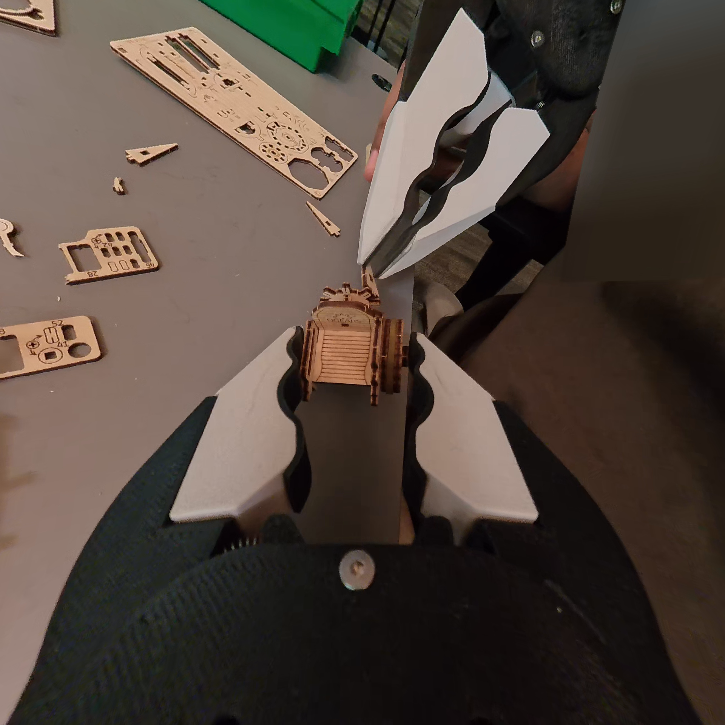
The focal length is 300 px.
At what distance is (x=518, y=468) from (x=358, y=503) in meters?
0.103

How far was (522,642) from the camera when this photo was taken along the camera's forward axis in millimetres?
43

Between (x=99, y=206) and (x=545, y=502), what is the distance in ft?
0.766

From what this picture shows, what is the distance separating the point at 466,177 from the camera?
0.138 m

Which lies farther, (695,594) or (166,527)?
(695,594)

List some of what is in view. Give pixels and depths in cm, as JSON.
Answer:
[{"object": "grey desk", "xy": [144, 408], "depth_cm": 13.3}, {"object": "small wooden sub-assembly", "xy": [345, 353], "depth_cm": 12.8}, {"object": "green bin", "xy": [282, 23], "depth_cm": 29.3}]

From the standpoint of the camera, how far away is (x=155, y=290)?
6.17 inches

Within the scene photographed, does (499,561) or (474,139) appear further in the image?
(474,139)

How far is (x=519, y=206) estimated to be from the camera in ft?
1.055

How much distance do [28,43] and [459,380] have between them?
323 millimetres

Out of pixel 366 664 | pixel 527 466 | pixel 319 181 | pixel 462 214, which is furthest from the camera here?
pixel 319 181

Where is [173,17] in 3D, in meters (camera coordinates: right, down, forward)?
(-0.162, -0.295, 0.261)

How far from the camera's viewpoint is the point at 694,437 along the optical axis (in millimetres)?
147

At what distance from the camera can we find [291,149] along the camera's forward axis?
0.249m

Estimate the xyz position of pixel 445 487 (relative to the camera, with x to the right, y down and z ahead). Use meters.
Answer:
(0.018, 0.028, 0.067)

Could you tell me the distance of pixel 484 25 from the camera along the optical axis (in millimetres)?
128

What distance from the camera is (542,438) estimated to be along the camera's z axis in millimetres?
176

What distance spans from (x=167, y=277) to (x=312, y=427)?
11.2cm
